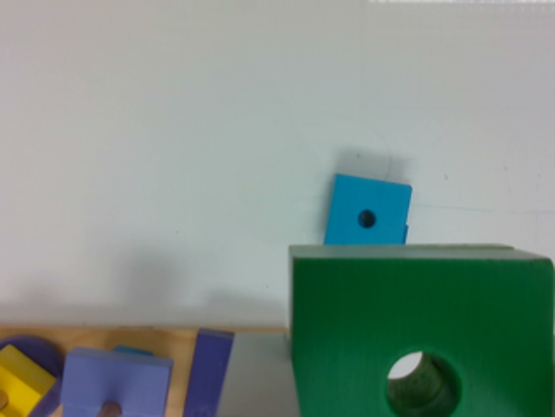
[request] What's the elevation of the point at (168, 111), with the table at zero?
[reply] Its height is 0 millimeters.
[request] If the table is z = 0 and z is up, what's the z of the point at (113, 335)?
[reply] It's 19 millimeters up.
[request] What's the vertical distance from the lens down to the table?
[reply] The camera is at 488 millimeters.
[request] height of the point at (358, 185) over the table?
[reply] Its height is 27 millimeters.
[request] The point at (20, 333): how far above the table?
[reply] It's 18 millimeters up.
